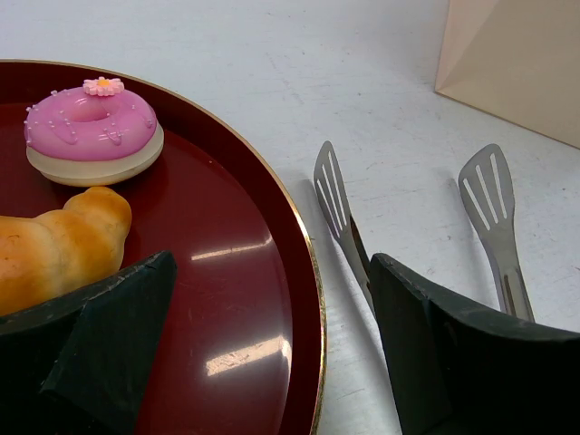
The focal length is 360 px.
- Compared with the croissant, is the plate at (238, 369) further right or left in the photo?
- right
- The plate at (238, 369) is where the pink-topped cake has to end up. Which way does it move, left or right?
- right
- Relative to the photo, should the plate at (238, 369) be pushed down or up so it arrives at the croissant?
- up
